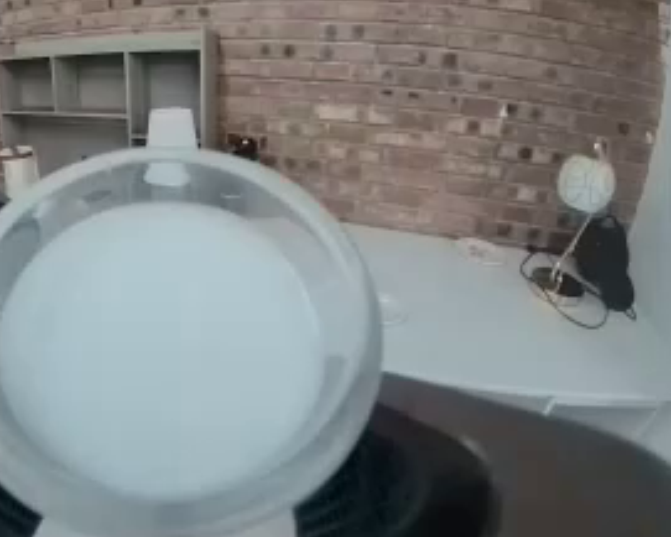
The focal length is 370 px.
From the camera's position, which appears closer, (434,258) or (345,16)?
(345,16)

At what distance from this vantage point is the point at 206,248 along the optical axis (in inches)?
2.79

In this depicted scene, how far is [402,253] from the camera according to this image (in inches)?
44.14

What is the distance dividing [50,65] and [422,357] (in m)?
1.454

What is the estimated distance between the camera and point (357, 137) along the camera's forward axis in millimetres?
1107

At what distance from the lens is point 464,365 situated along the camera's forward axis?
0.778 meters

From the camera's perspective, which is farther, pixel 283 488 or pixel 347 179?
pixel 347 179

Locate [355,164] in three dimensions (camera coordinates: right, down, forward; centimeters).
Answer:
(6.9, -30.5, 115.0)

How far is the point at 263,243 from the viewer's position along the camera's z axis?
7.4 cm

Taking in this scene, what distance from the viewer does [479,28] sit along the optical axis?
0.950m

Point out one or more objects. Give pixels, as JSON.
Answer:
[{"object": "cup", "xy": [164, 337]}]

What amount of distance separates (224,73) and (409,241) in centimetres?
75.9

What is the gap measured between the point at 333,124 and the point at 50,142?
3.562 ft

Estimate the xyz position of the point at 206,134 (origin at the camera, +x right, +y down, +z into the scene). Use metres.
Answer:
(-0.354, -0.385, 1.003)

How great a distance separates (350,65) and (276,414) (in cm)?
110.5

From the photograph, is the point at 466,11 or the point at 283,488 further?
the point at 466,11

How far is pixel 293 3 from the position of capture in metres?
0.916

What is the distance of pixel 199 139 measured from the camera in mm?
998
